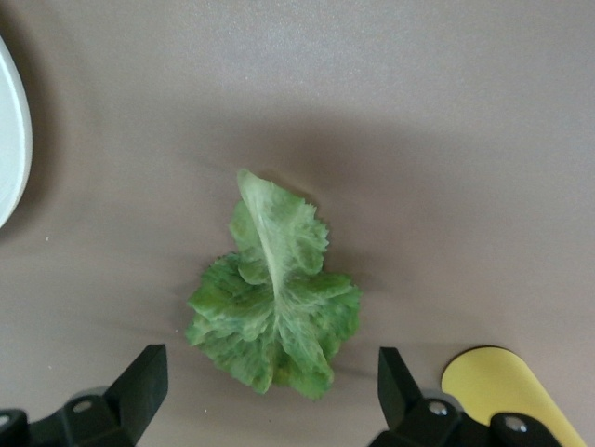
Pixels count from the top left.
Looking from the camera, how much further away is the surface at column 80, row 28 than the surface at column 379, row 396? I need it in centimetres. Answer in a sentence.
That's about 5.4 centimeters.

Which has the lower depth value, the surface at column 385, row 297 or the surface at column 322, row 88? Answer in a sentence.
The surface at column 322, row 88 is closer.

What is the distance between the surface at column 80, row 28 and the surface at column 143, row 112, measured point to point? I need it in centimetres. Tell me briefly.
~5.4 centimeters

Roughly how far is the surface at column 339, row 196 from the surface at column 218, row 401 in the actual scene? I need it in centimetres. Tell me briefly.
Best guess: 20.0 centimeters.

